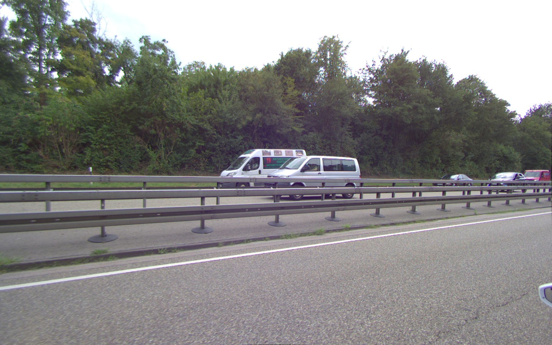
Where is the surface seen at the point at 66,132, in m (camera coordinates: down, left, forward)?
(-2.85, 14.73, 19.73)

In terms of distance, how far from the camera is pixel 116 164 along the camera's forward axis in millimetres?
20697

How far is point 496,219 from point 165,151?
69.4ft

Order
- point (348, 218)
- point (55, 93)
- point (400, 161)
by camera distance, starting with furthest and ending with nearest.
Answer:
1. point (400, 161)
2. point (55, 93)
3. point (348, 218)

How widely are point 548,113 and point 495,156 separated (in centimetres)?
3475

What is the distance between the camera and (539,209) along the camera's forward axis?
42.4 ft

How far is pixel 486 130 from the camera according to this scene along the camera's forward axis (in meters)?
52.9

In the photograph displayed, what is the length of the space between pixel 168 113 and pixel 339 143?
17876mm

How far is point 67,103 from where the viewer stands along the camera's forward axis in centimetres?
1891

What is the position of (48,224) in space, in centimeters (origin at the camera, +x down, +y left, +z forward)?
(84, 396, 489)

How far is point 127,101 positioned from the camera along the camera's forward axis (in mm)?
20698

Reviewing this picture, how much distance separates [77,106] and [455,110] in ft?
133

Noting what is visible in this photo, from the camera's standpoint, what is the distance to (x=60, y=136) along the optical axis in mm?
18860

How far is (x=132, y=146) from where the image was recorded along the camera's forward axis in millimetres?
21096

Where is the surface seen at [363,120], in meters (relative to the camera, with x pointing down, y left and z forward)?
(-6.67, -11.01, 36.52)

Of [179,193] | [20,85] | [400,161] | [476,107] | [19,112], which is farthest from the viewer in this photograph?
[476,107]

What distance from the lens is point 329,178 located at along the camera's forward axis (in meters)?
10.6

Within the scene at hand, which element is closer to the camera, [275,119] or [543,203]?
[543,203]

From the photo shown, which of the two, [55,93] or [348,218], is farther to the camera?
[55,93]

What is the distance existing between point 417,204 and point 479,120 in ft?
153

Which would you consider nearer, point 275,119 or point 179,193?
point 179,193

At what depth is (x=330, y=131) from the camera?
31028 mm

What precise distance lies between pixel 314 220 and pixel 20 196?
632 centimetres
